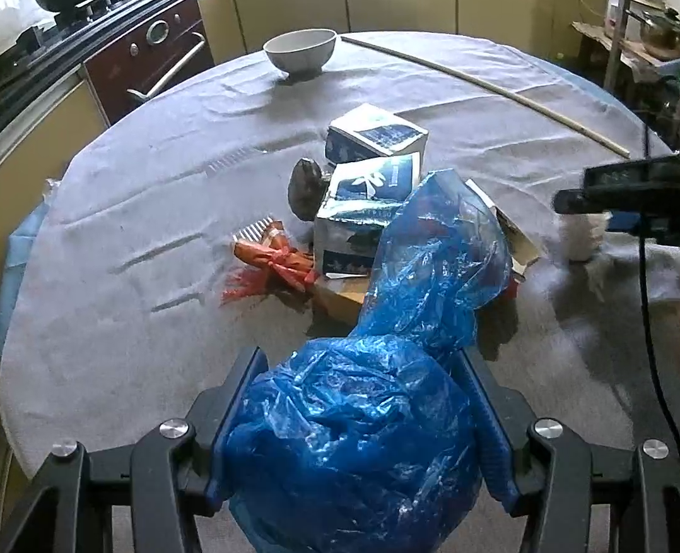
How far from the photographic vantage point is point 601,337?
22.8 cm

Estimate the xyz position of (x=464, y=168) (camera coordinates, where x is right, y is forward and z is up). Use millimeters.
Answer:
(122, 356, 105)

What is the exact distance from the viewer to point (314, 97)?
489 millimetres

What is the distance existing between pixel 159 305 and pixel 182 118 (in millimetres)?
351

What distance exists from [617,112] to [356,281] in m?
0.431

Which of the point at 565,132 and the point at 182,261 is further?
the point at 565,132

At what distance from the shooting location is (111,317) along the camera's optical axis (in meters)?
0.297

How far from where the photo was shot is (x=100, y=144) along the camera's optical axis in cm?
51.8

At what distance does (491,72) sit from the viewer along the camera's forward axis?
497 millimetres

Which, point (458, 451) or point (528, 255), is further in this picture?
point (528, 255)

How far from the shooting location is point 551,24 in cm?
115.9

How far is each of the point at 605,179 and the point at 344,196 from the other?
15.7cm

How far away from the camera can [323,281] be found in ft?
0.766

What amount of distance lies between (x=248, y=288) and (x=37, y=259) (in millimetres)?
293

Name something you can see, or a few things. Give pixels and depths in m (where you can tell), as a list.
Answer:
- grey-clothed round table [136,213]: 0.383 m
- long pale stick [484,84]: 0.464 m
- crumpled blue plastic bag [357,452]: 0.077 m
- white bowl [300,50]
- red wrapper [275,262]: 0.279 m

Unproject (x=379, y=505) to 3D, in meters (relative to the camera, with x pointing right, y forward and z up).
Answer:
(0.008, 0.074, -0.050)

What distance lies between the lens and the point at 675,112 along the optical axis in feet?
2.295
